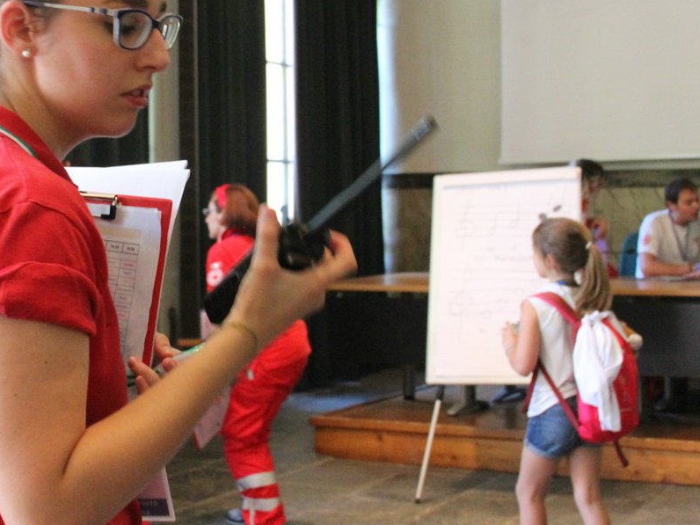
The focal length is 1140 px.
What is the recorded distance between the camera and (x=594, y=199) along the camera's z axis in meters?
8.39

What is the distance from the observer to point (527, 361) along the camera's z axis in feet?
12.6

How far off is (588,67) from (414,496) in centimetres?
483

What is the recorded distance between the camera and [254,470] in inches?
184

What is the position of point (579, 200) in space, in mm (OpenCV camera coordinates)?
(1058, -290, 5403)

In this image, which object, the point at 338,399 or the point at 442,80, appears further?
the point at 442,80

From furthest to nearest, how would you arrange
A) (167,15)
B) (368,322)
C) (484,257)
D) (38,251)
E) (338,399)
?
(338,399)
(368,322)
(484,257)
(167,15)
(38,251)

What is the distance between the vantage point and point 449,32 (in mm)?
9917

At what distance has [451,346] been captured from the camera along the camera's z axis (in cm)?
573

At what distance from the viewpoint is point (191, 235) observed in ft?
25.6

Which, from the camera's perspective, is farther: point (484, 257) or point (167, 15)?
point (484, 257)

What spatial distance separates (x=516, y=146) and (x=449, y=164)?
2.32ft

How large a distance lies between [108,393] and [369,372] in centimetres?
867

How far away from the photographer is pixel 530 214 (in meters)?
5.59

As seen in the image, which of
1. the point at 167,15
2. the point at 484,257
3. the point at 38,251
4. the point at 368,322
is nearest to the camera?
the point at 38,251

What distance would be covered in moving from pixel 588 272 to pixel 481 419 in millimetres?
2818

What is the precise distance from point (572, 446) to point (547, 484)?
0.16 m

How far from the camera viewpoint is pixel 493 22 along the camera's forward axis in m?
9.72

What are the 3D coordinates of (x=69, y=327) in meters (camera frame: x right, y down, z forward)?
(-0.24, 0.06, 0.94)

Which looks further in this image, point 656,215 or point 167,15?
point 656,215

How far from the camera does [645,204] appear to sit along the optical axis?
914cm

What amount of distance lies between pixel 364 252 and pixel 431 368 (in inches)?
154

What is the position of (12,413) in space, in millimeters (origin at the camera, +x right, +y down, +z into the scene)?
(-277, 125, 924)
